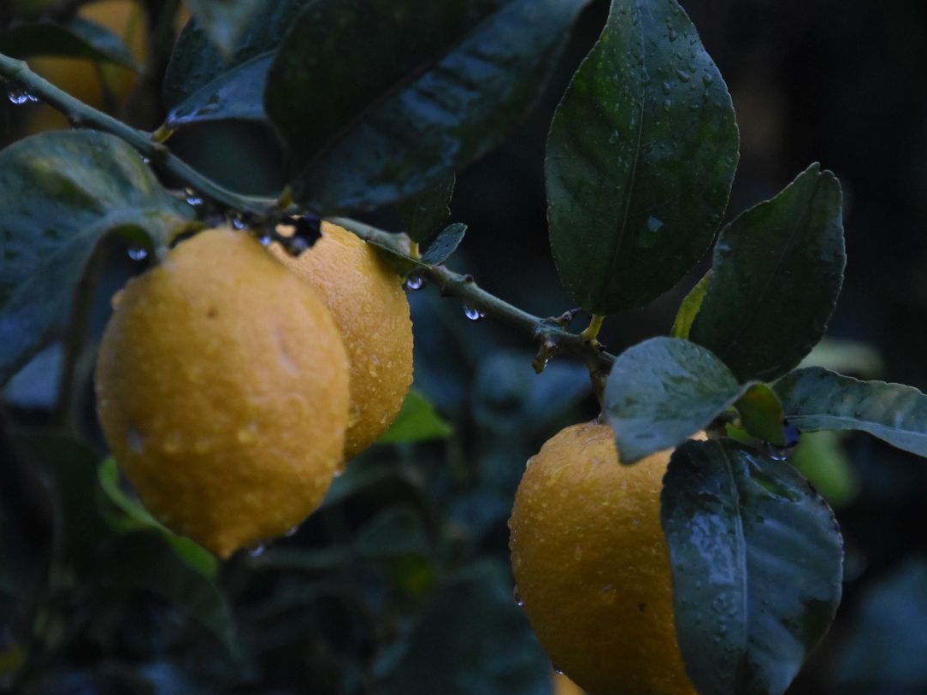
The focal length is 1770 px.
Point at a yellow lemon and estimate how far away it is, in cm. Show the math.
Position in the image: (224, 392)
Endpoints: (200, 233), (245, 544)
Size in pixels = √((245 - 200)² + (544 - 233)²) = 314 px
Real size ≈ 7.6 cm
Distance = focal length · real size / size in pixels = 1770 · 7.6 / 314 = 42.8 cm
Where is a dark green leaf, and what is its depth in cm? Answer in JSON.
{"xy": [747, 573], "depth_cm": 45.8}
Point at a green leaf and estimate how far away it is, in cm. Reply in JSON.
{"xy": [26, 253], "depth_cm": 42.2}
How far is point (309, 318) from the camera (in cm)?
43.4
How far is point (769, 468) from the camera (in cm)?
48.9
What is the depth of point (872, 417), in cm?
49.4
